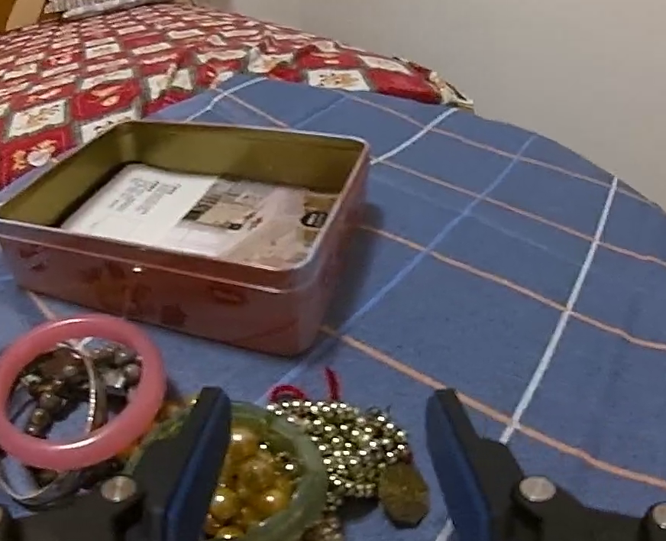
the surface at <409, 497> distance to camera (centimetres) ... 15.4
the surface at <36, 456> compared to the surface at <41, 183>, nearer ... surface at <36, 456>
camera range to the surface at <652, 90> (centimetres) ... 100.4
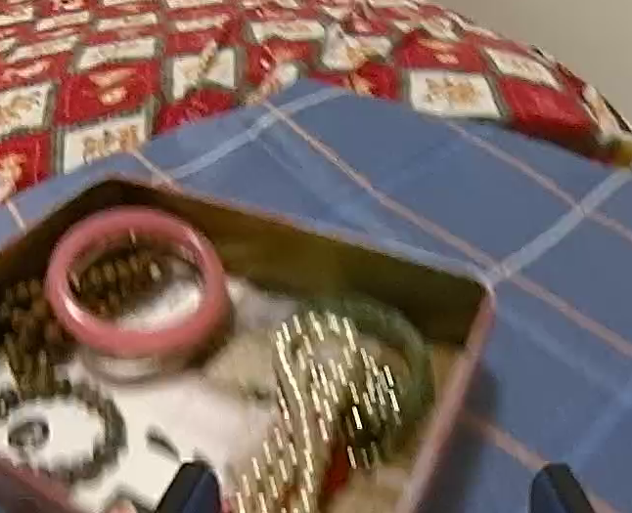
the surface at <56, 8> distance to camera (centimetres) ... 82.5
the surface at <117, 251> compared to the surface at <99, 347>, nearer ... surface at <99, 347>
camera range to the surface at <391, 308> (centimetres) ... 25.4
